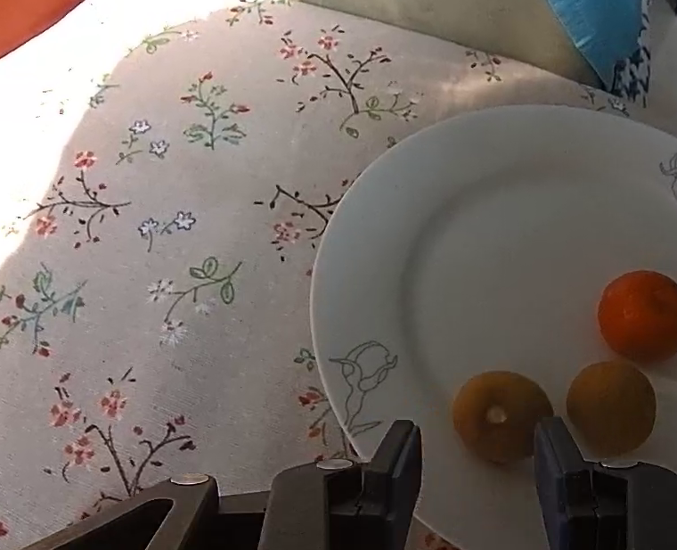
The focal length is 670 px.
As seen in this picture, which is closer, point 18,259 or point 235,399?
point 235,399

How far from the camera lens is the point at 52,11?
35.7cm

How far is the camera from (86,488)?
19.7 cm

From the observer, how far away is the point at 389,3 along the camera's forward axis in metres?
0.328

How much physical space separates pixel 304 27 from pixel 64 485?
0.244m

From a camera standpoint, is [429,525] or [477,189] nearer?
[429,525]

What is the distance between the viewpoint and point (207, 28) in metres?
0.336

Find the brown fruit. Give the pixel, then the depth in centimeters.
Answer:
[501,415], 18.7 centimeters

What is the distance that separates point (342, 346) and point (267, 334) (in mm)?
33

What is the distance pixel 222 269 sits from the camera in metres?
0.245

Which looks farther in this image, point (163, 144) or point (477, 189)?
point (163, 144)

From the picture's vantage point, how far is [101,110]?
303mm

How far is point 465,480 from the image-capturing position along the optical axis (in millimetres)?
187

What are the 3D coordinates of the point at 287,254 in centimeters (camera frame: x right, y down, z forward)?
(-1.9, -0.8, 25.0)

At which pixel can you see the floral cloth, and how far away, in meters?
(126, 284), 0.245 meters

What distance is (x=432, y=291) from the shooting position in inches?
9.16

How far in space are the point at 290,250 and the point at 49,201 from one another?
113 millimetres

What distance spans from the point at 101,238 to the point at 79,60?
0.129m

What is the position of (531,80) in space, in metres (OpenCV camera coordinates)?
(0.091, -0.095, 0.302)
